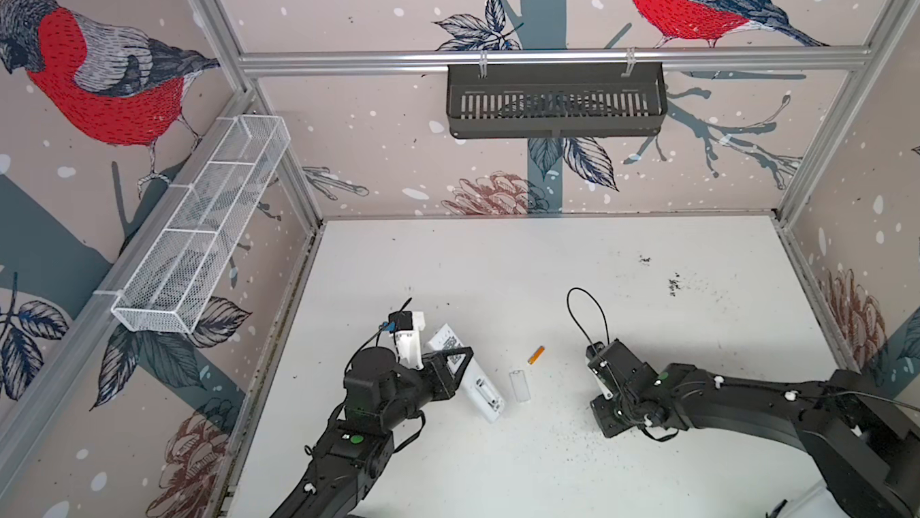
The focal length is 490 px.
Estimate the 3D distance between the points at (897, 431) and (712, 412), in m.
0.18
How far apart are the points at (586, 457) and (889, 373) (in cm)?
59.1
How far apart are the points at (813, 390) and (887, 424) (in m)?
0.07
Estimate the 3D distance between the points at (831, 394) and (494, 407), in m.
0.50
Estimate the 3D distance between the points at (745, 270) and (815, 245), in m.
0.19
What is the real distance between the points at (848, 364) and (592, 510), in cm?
63.4
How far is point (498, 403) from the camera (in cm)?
83.7
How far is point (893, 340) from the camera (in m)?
0.91
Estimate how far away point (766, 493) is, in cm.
82.2
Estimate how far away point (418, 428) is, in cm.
71.5
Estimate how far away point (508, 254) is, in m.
1.18
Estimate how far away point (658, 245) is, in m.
1.20
